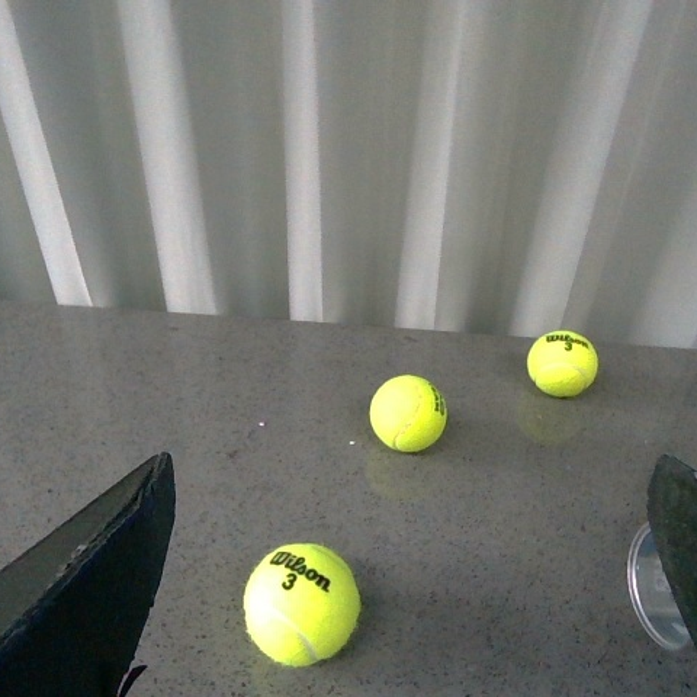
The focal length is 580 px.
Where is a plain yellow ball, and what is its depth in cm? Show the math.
Location: (562, 356)
Endpoints: (527, 363), (597, 363)
Size in the image = 597 - 527 = 70 px
True size ~ 6.8 cm
Distance from the camera = focal length * true size / size in the image = 580 * 6.8 / 70 = 56.3 cm
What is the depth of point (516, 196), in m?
0.643
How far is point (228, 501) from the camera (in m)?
0.458
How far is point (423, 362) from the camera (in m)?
0.658
